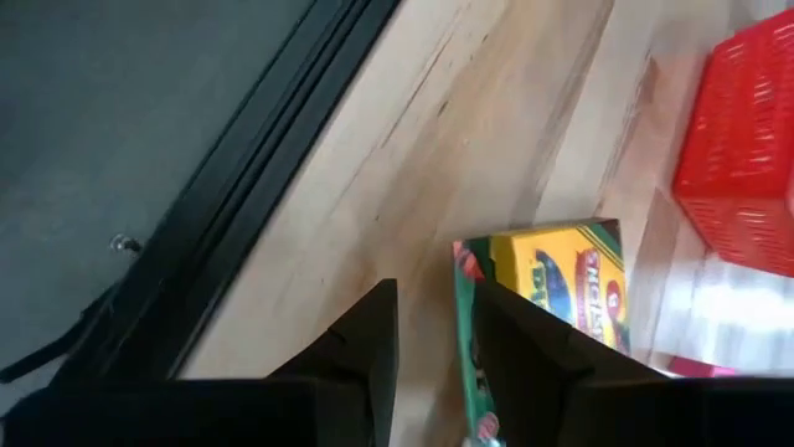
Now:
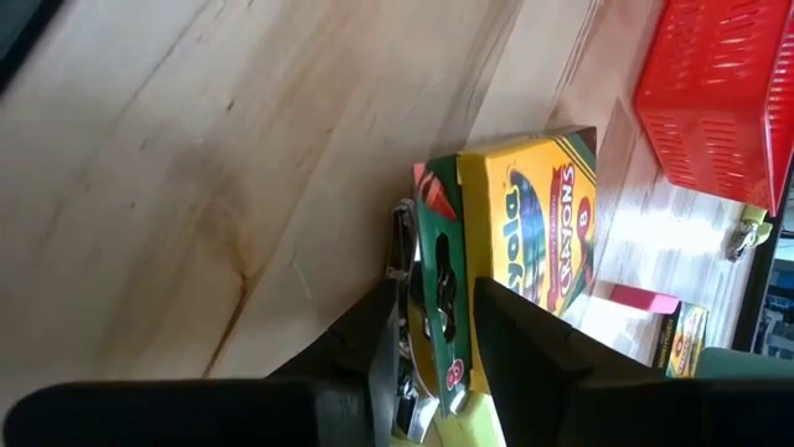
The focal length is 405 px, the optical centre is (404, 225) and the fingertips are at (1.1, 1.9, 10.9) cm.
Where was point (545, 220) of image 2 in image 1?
[571, 296]
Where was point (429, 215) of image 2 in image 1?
[465, 283]
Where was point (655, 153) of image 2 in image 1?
[700, 232]
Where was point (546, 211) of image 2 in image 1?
[572, 288]
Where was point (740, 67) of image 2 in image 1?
[765, 162]
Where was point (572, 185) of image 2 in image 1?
[598, 268]
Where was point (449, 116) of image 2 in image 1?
[514, 212]
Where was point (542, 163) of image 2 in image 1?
[566, 246]
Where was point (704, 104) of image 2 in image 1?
[737, 193]
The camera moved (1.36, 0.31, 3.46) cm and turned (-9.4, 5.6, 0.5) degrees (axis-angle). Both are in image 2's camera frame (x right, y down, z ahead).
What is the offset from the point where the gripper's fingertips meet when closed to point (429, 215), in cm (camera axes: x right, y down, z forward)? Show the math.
In image 1: (465, 283)
Lens distortion: small
With the camera's turn undone = (465, 283) rotated by (9.4, -5.6, -0.5) degrees = (425, 216)
Shift in x = 425 − 429 = -4 px, too small to triangulate
Estimated depth ≈ 9.7 cm
Right of the camera = (x − centre x) × depth ÷ focal length = (429 − 404) × 9.7 ÷ 405 = 0.6 cm
Down from the camera = (y − centre y) × depth ÷ focal length = (215 − 225) × 9.7 ÷ 405 = -0.2 cm
From the fingertips = (right, down, depth) − fingertips = (0.6, -0.2, 9.7) − (1.1, 1.9, 10.9) = (-0.5, -2.1, -1.2) cm
If I closed now, would that point be between the fingertips? no
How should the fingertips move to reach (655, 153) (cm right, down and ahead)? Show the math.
In image 1: (700, 232)
Lens distortion: small, but the point shifts too little to triangulate reliably
Estimated depth ≈ 25.4 cm
Right of the camera ≈ 15.9 cm
Down from the camera ≈ -4.6 cm
From the fingertips = (right, down, depth) − fingertips = (15.9, -4.6, 25.4) − (1.1, 1.9, 10.9) = (14.8, -6.5, 14.5) cm
If I closed now, would that point be between the fingertips? no
